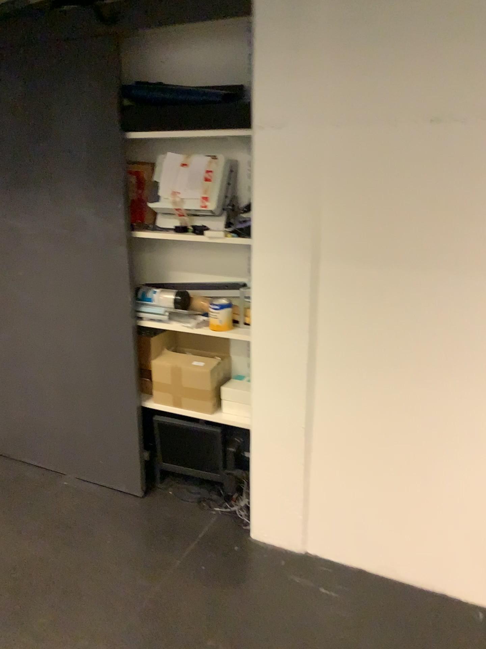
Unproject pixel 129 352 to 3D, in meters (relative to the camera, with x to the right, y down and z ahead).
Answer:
(-0.51, 0.16, 2.44)

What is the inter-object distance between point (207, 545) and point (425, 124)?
1814 mm

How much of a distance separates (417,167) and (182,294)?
4.04 feet

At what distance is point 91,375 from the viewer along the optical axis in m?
2.54

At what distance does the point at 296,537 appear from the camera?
2197 millimetres

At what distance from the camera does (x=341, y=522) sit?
2.11 metres

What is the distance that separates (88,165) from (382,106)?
4.00 feet

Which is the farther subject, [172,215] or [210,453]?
[210,453]

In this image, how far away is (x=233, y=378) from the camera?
2.38m

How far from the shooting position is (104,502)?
2582 mm

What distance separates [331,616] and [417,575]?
37 cm

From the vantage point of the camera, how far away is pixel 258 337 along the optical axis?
2035 mm

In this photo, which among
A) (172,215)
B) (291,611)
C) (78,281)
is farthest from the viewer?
(78,281)

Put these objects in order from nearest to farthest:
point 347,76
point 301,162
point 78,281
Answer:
point 347,76 < point 301,162 < point 78,281

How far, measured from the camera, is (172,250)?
2545 mm

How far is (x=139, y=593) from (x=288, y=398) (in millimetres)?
917

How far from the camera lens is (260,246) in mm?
1939

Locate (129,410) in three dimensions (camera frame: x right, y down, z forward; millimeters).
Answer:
(-522, 431, 2486)

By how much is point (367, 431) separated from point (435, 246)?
71 centimetres

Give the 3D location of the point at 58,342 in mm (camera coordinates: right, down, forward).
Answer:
(-882, 119, 2578)

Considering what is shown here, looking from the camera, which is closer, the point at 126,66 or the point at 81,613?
the point at 81,613

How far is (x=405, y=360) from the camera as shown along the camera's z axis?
6.04 feet
